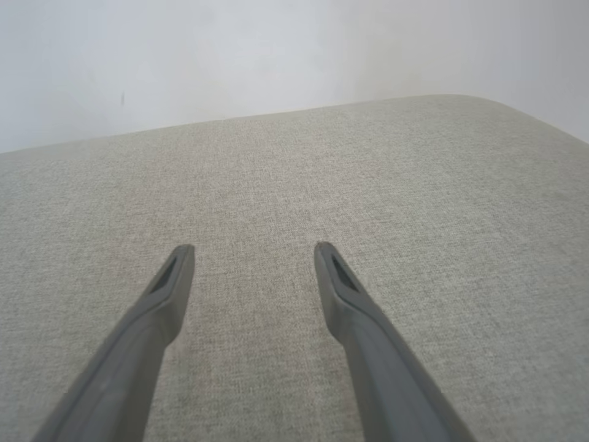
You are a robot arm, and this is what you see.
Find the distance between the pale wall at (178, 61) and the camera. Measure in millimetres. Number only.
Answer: 439
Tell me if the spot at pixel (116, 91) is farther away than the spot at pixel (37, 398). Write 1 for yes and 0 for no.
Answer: 1
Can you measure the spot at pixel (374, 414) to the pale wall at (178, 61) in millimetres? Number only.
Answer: 501
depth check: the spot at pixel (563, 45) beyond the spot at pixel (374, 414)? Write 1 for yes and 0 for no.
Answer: 1
